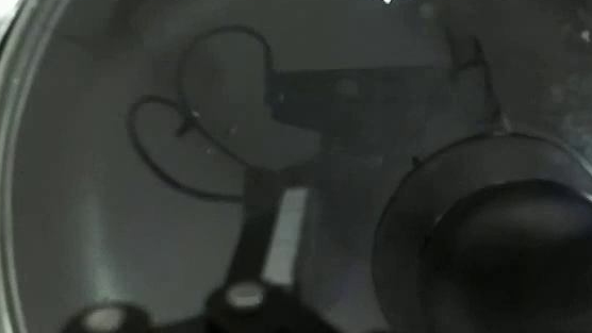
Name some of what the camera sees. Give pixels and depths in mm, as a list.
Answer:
- knob (525, 278): 148 mm

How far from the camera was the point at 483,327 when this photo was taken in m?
0.150

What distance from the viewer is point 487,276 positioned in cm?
14.9

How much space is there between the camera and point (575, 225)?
0.489 feet

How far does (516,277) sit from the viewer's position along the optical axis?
5.84 inches
